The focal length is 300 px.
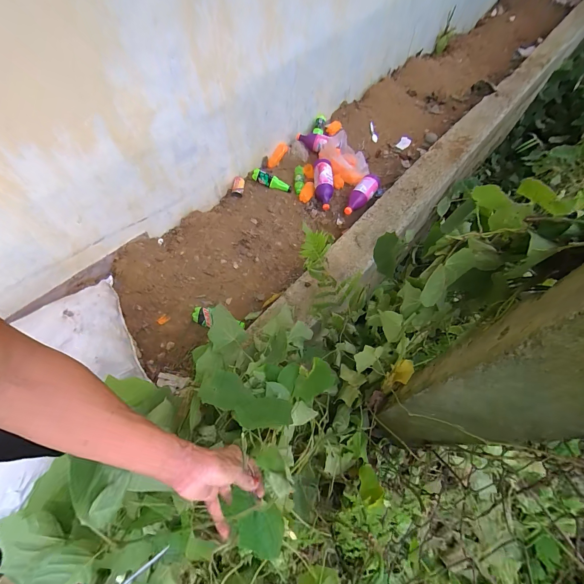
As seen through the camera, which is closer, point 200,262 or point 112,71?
point 112,71

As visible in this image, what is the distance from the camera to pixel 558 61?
6.053ft

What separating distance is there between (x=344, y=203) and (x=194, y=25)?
823mm

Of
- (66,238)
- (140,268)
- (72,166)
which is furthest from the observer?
(140,268)

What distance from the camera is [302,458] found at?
0.587m

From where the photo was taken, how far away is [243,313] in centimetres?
116.7

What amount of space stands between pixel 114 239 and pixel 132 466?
1059mm

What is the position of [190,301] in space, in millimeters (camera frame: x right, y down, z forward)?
(-392, 35, 1165)

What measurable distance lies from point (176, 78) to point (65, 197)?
538mm

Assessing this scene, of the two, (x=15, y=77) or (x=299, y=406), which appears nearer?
(x=299, y=406)

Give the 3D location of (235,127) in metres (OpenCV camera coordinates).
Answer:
(-0.240, -0.705, 1.297)

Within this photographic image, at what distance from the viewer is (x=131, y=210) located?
3.729ft

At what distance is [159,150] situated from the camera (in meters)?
1.086

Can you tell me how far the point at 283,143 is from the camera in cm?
158.1

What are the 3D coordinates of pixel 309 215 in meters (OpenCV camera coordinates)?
(0.080, -0.353, 1.395)

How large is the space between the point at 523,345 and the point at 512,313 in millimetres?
82

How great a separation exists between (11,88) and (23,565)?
0.991m

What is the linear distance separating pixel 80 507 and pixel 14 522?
0.862 ft

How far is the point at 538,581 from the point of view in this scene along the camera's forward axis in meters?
1.126

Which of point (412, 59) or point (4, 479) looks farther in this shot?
point (412, 59)

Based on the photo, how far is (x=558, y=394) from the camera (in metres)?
0.262

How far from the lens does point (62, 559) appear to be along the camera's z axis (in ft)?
1.480

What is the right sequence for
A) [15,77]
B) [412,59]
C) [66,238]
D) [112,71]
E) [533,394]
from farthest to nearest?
[412,59]
[66,238]
[112,71]
[15,77]
[533,394]
